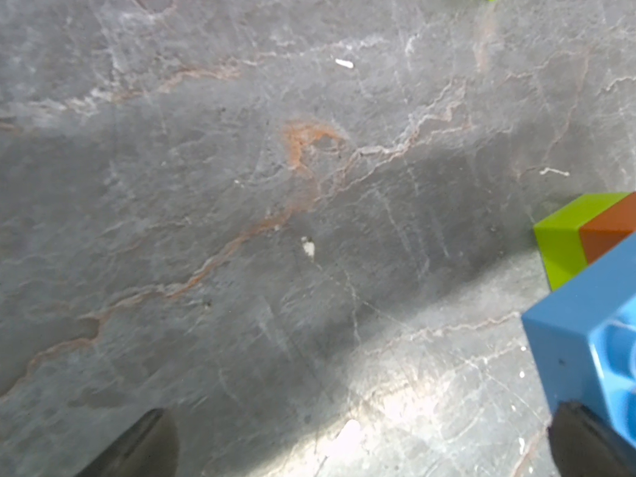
**Question:** Please determine whether the spot at 237,17 is closer to the camera than the spot at 530,61. Answer yes or no.
**Answer:** Yes

**Question:** Which one is farther, camera-wise: the spot at 510,47 or the spot at 148,379?
**Answer:** The spot at 510,47

**Question:** What's the depth to the spot at 70,311?
**Answer:** 10.4cm

**Question:** i need the depth for the spot at 170,200
**Answer:** 10.8cm

**Question:** How far does the camera sit from the spot at 325,280?
**Answer:** 12.2cm

